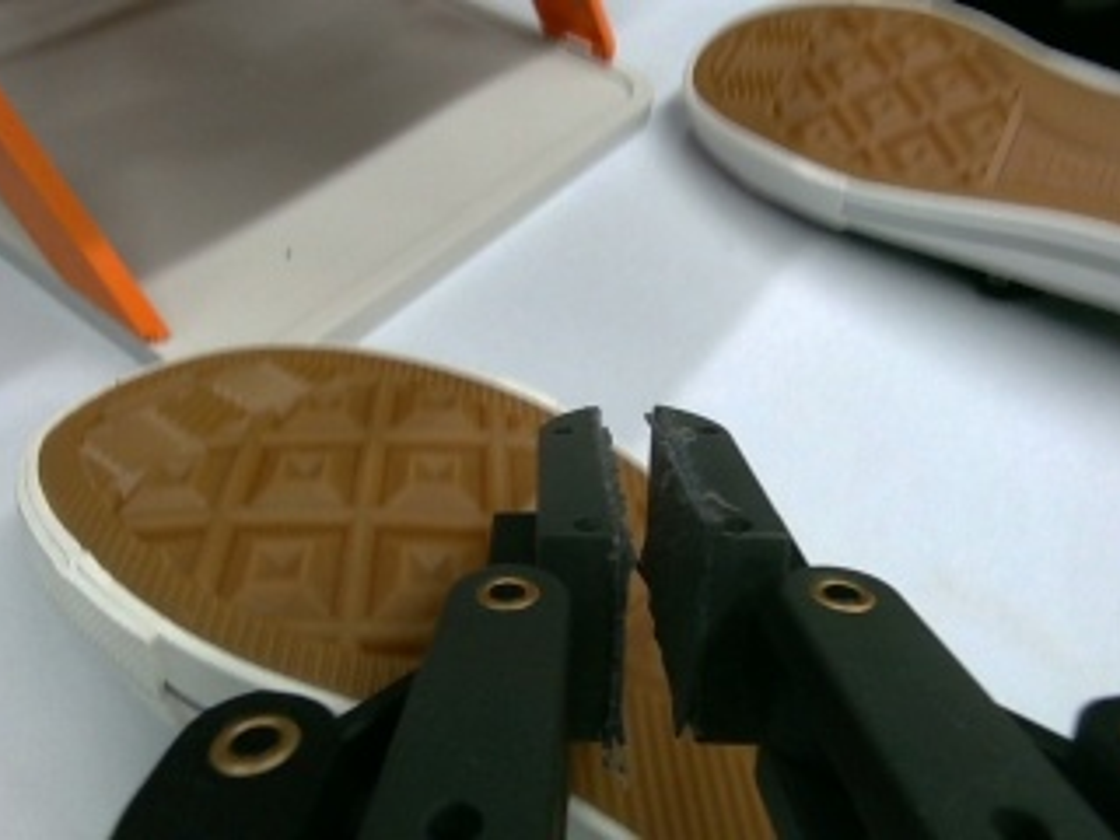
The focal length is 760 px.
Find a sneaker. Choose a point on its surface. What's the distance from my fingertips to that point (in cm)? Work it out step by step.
Where the fingertips would meet: at (624, 470), depth ≈ 11.4 cm
Sneaker: at (1093, 183), depth ≈ 24.3 cm
Forward = object depth − fingertip depth = 24.3 − 11.4 = 12.9 cm
Right of the fingertips ≈ 16.3 cm
Down from the fingertips ≈ -8.4 cm
Distance = √(forward² + right² + down²) = √(12.9² + 16.3² + (-8.4)²) = 22.4 cm
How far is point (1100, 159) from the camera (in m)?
0.246
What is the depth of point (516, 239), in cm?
27.6
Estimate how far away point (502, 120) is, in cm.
30.8
